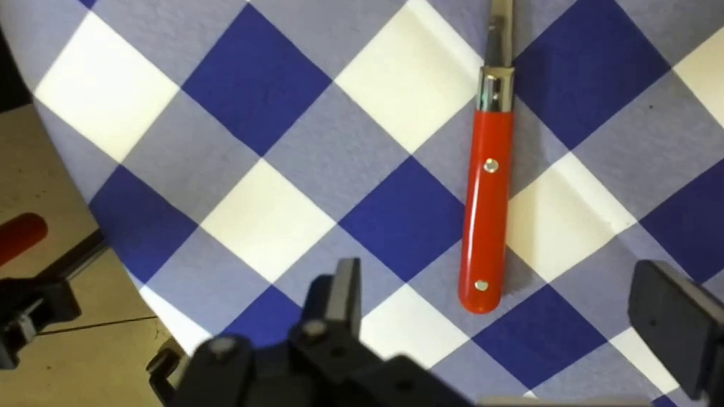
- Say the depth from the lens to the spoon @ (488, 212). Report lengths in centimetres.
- 20.4 centimetres
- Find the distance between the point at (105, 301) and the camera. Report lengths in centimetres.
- 131.6 centimetres
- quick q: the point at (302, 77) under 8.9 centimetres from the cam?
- No
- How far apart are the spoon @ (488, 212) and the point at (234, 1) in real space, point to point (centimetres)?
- 12.2 centimetres
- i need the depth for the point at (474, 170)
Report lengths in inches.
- 7.9 inches
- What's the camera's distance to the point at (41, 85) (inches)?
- 8.6 inches
